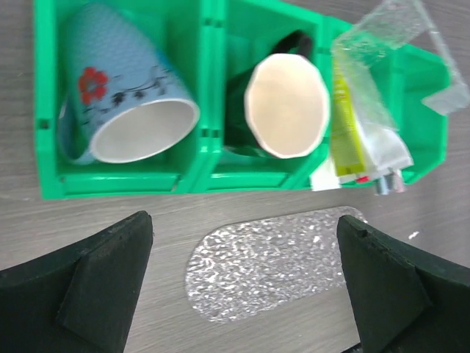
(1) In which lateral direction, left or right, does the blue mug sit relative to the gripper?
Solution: left
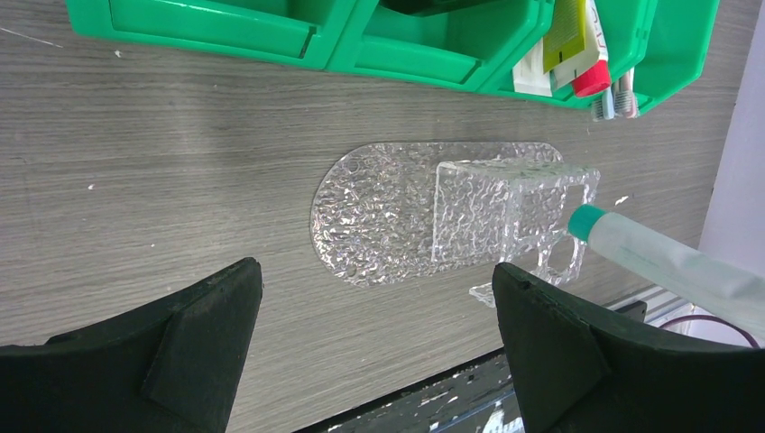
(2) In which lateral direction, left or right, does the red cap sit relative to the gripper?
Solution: right
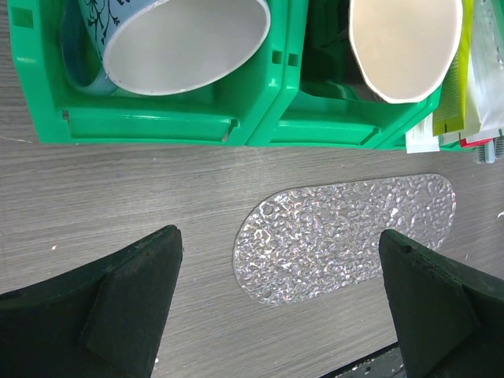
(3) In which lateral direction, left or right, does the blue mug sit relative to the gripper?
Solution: left
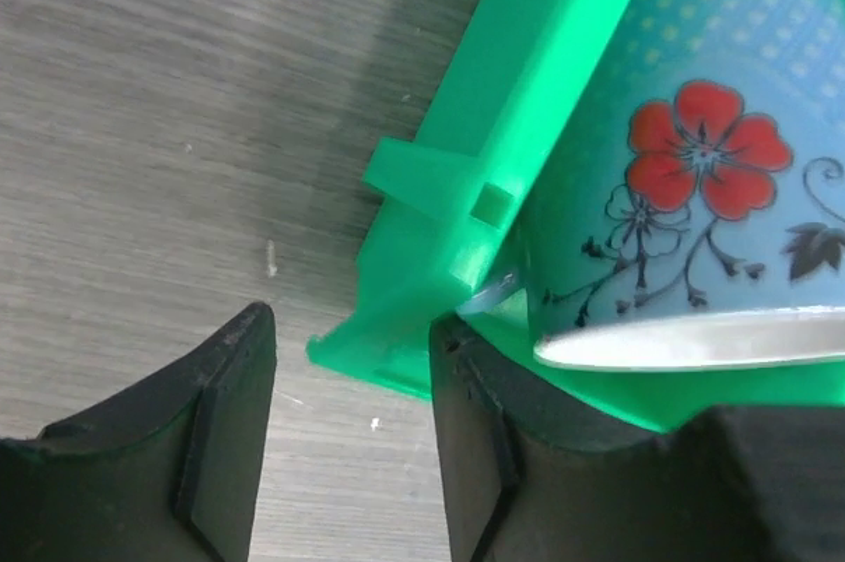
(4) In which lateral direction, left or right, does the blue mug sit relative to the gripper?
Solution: right
